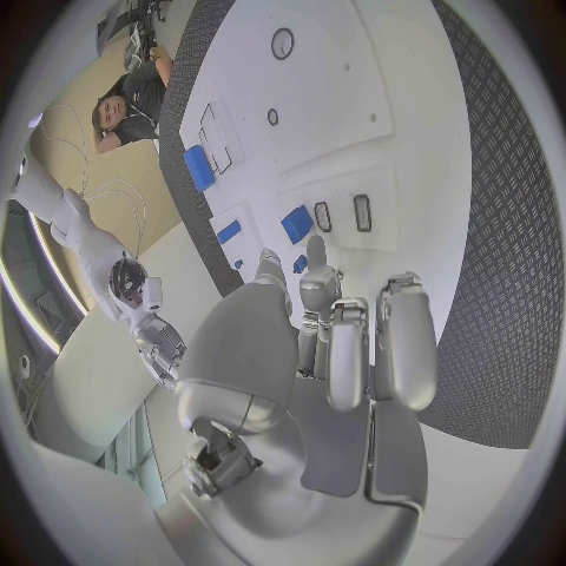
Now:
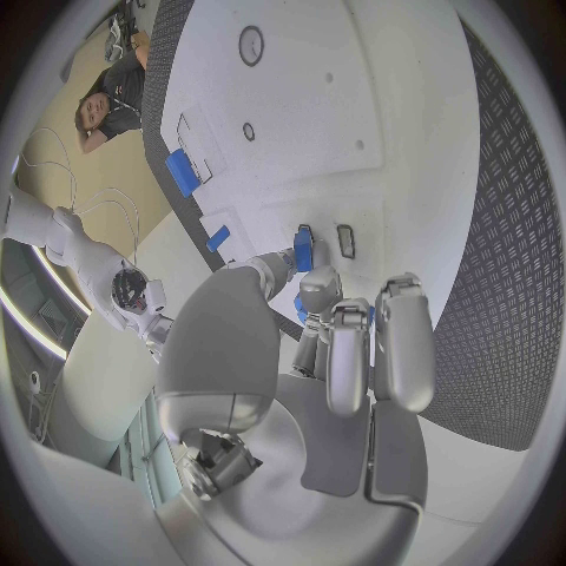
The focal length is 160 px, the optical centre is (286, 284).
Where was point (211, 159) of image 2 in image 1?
[231, 148]
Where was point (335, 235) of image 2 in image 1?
[351, 207]
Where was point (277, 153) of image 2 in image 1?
[298, 134]
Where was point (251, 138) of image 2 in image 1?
[275, 123]
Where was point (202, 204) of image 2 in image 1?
[213, 204]
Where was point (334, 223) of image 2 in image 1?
[350, 195]
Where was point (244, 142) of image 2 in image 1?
[267, 127]
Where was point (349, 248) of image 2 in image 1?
[365, 220]
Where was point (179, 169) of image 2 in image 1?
[196, 163]
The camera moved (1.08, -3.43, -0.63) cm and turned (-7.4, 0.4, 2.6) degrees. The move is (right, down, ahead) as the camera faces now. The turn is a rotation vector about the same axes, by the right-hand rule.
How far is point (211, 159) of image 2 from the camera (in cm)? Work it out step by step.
Same point in image 1: (231, 148)
Lens distortion: too large to triangulate
Estimated depth ≈ 14.3 cm
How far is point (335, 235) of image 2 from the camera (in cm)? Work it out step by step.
Same point in image 1: (351, 207)
Lens distortion: too large to triangulate
Estimated depth ≈ 11.4 cm
